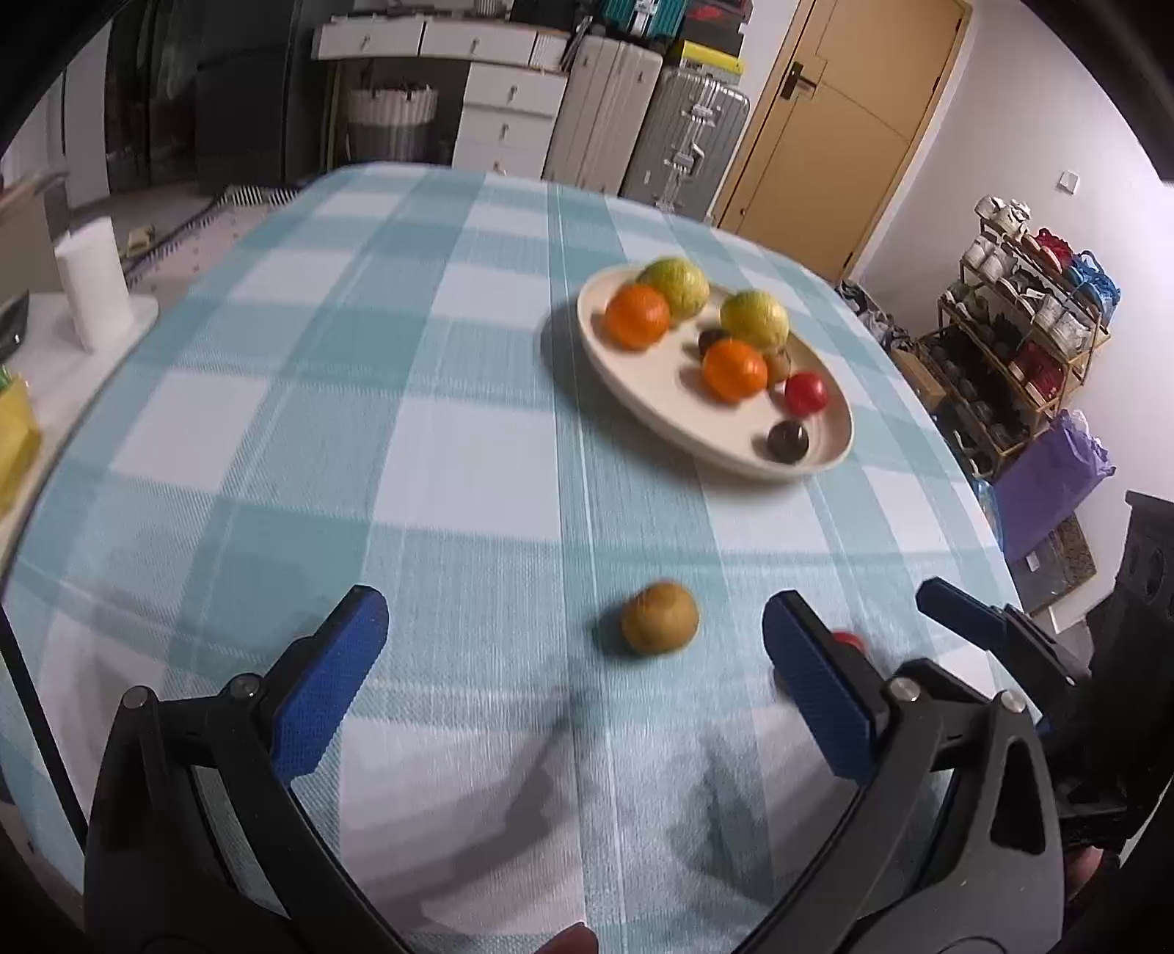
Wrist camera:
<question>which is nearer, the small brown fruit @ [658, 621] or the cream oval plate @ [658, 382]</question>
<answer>The small brown fruit.</answer>
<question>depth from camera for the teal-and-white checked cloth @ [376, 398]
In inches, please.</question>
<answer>9.4 inches.</answer>
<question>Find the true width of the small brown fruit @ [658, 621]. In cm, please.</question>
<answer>3.1 centimeters.</answer>
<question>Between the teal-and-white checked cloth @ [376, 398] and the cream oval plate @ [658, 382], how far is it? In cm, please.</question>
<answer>18.5 centimeters.</answer>
